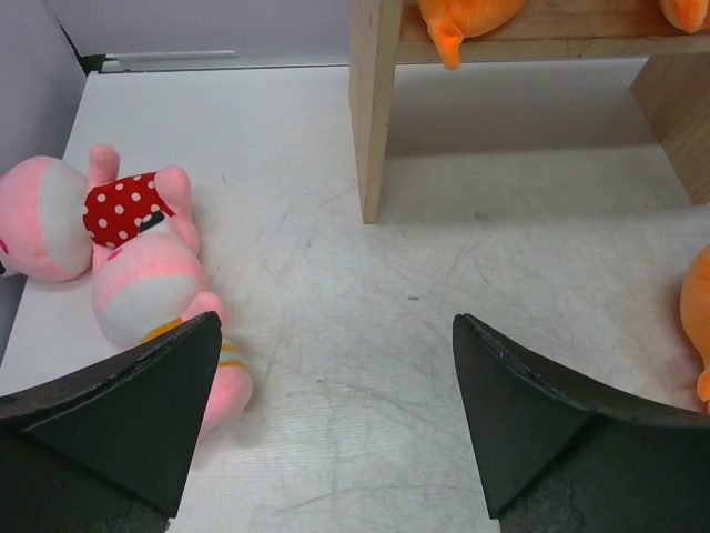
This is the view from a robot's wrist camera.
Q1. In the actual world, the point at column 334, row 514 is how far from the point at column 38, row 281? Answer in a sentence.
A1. The Euclidean distance from the point at column 334, row 514 to the point at column 38, row 281 measures 36.6 centimetres.

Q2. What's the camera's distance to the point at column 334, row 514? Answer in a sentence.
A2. The estimated depth of the point at column 334, row 514 from the camera is 34.8 centimetres.

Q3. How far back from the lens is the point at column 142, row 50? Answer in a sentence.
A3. Looking through the camera, the point at column 142, row 50 is about 60.4 centimetres away.

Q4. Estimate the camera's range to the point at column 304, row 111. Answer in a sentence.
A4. Looking through the camera, the point at column 304, row 111 is about 55.6 centimetres away.

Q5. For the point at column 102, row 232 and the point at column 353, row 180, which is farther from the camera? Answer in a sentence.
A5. Between the point at column 353, row 180 and the point at column 102, row 232, the one that lies farther from the camera is the point at column 353, row 180.

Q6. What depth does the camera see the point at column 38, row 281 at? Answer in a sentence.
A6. In this image, the depth of the point at column 38, row 281 is roughly 43.5 centimetres.

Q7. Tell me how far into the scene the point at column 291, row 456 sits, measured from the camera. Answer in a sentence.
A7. From the lens, the point at column 291, row 456 is about 36.7 centimetres away.

